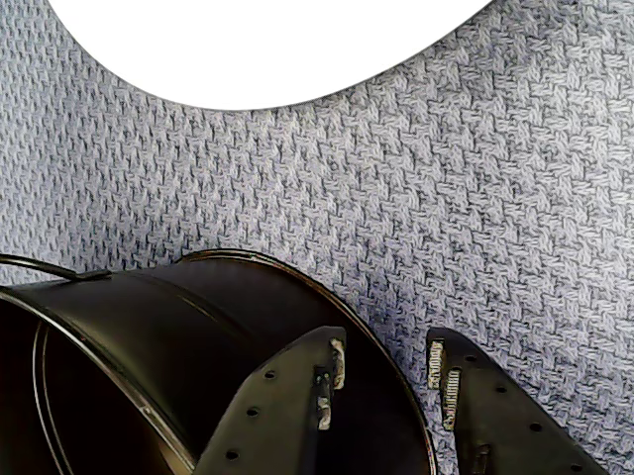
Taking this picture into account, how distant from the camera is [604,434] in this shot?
0.456ft

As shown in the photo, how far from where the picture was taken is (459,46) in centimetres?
13.7

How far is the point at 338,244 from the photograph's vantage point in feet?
0.57

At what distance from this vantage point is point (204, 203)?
0.19 meters

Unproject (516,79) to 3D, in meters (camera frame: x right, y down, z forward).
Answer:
(0.042, -0.040, 0.132)

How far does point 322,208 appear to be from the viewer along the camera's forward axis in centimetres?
17.4

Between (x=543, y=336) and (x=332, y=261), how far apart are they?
71 millimetres

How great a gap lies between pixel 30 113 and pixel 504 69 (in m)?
0.23

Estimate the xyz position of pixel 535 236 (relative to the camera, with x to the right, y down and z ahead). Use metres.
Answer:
(0.048, 0.000, 0.139)

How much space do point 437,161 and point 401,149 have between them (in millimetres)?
12

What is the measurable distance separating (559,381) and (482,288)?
0.121ft

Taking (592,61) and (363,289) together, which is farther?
(363,289)

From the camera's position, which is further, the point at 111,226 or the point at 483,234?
the point at 111,226

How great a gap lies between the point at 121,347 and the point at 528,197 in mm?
107

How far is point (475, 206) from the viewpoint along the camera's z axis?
0.481ft

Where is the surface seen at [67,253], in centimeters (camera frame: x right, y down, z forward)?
(-14.5, 1.0, 23.7)

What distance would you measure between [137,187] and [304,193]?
79mm

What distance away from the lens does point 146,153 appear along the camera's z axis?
0.20 metres

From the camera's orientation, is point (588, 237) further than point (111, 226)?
No

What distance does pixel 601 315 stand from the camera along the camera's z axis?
0.13 meters

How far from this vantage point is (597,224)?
130 millimetres
